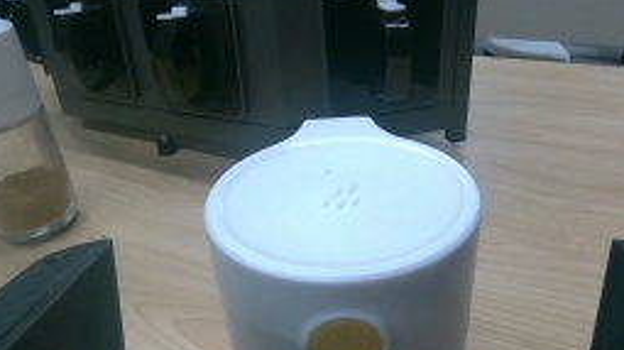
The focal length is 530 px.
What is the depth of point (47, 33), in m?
0.464
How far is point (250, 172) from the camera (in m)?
0.125
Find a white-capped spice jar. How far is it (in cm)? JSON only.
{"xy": [343, 336], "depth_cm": 9.9}
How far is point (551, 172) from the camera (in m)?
0.373
